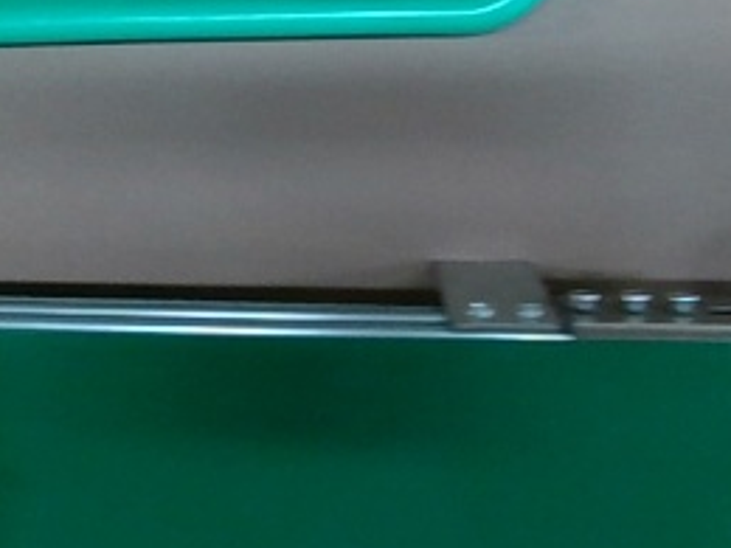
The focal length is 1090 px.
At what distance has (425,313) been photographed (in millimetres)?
345

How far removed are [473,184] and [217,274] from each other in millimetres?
98

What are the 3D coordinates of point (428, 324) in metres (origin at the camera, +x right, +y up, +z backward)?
(0.018, -0.015, -0.334)

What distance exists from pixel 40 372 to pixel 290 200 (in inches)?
4.27

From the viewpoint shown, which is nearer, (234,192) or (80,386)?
(80,386)

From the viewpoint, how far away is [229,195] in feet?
1.275

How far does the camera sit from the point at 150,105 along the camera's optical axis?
1.246 feet

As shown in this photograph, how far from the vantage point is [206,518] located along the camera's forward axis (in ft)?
1.142

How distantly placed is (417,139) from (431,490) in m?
0.120

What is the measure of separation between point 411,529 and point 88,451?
0.105 metres

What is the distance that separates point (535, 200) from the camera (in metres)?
0.387

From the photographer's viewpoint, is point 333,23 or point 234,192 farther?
point 234,192

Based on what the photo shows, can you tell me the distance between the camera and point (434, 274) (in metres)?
0.395

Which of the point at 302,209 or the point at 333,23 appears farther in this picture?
the point at 302,209

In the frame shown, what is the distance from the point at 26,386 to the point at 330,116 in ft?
0.451

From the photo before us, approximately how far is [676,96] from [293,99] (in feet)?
0.425

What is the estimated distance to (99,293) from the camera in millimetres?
401

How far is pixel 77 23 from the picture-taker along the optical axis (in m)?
0.346

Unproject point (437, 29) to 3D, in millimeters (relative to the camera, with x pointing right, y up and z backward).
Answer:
(22, 78, -346)

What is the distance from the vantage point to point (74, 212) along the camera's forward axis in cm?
39.2

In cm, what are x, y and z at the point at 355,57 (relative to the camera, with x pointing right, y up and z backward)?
(-0.4, 7.5, -37.3)
